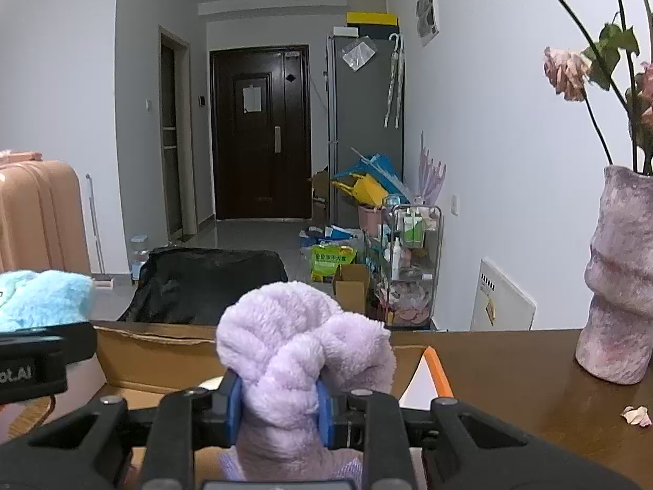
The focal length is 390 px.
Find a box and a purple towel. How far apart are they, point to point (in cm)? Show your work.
Box: pixel (351, 281), depth ≈ 210.4 cm
Purple towel: pixel (281, 333), depth ≈ 13.7 cm
Gap in the image plane ≈ 39.6 cm
Depth gap = 210.4 - 13.7 = 196.7 cm
Distance = √(gap in the image plane² + depth gap²) = √(39.6² + 196.7²) = 200.6 cm
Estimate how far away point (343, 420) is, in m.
0.10
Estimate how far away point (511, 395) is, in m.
0.34
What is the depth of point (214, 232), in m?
4.39
